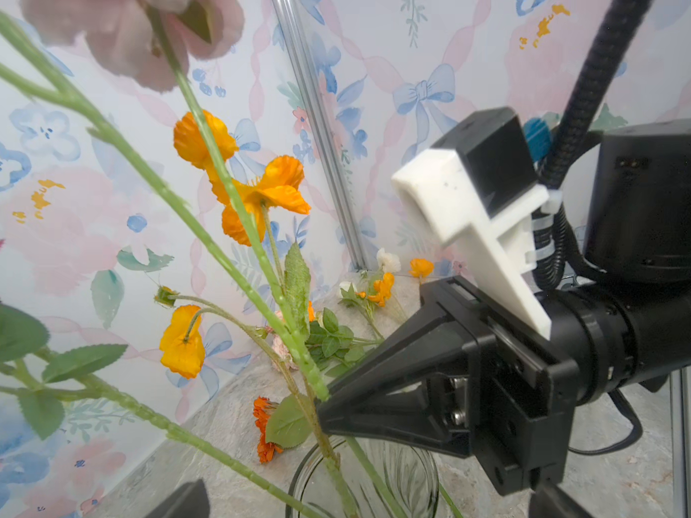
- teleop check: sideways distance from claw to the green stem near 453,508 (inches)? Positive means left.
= -3.8
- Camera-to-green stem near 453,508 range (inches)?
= 15.1
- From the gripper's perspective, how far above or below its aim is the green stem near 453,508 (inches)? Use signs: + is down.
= 11.0
